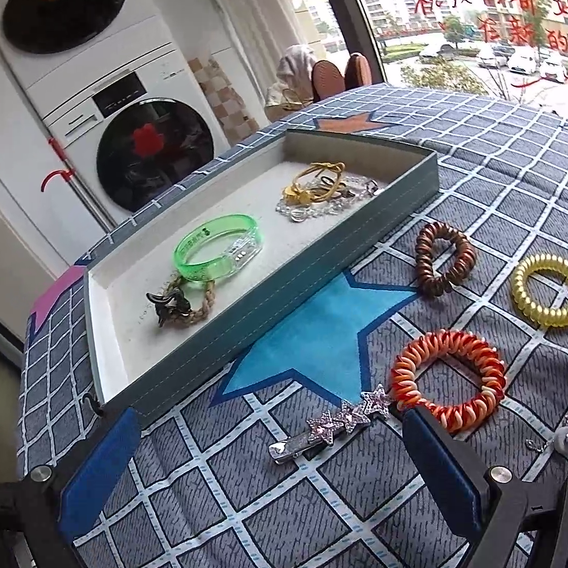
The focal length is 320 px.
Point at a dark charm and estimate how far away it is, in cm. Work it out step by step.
Pixel: (171, 306)
Endpoints: (155, 309), (186, 298)
Apparent size = sqrt((186 - 155)^2 + (309 - 298)^2) = 33 px
Physical size: about 2.4 cm
Distance = focal length * physical size / apparent size = 320 * 2.4 / 33 = 23.3 cm
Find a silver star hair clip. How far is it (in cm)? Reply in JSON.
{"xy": [325, 426], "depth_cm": 13.6}
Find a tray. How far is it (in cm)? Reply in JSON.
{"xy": [165, 373], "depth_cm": 16.6}
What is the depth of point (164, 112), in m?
1.014
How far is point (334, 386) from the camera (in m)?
0.155
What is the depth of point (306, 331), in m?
0.183
